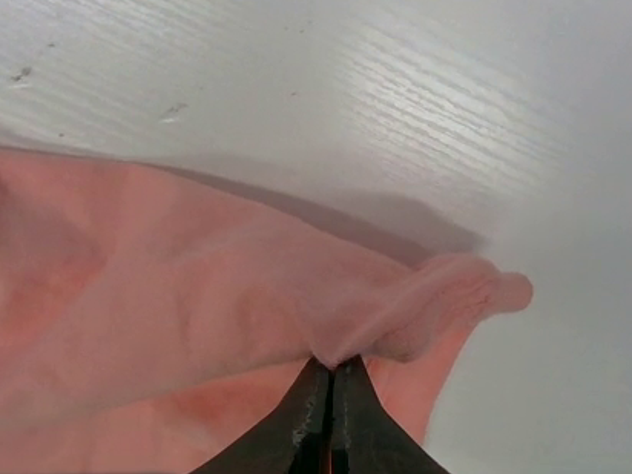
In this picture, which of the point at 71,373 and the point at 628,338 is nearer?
the point at 71,373

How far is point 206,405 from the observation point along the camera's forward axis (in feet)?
0.611

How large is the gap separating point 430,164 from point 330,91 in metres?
0.039

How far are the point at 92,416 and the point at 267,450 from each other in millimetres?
127

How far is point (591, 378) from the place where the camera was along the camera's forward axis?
21.8 cm

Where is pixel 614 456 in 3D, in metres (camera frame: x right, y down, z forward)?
(0.120, 0.088, 0.229)

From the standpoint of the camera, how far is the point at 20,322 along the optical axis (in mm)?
185

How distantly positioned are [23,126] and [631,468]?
10.03 inches

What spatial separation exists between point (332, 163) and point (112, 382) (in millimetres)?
95

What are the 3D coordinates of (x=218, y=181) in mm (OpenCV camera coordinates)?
(-30, -17, 196)

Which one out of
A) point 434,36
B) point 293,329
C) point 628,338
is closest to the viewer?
point 293,329

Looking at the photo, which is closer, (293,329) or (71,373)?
(293,329)

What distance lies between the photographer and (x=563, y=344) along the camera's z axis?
0.702 ft

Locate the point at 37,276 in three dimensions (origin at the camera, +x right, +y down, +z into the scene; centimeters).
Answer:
(-8.1, 1.2, 18.3)

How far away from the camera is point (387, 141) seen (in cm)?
19.2

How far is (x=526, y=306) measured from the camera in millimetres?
208

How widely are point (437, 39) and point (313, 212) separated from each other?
6.5 centimetres

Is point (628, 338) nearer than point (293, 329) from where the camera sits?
No

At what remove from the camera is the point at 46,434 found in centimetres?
19.6

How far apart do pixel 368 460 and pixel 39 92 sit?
16.1 cm

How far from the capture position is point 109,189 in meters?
0.185

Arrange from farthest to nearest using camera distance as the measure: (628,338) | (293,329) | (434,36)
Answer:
1. (628,338)
2. (434,36)
3. (293,329)

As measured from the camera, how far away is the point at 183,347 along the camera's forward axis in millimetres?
176
